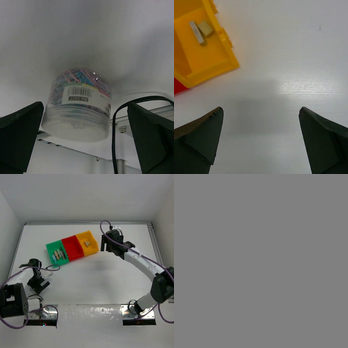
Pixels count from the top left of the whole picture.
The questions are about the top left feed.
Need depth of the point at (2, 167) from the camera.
3.3 in.
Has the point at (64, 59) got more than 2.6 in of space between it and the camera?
Yep.
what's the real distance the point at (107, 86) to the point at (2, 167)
4.0 in.
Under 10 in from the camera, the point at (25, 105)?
Yep.
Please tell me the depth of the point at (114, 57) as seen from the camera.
4.7 in.
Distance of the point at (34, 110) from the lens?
5.2 in.
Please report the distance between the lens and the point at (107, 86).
5.5 in.
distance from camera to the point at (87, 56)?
4.8 in.
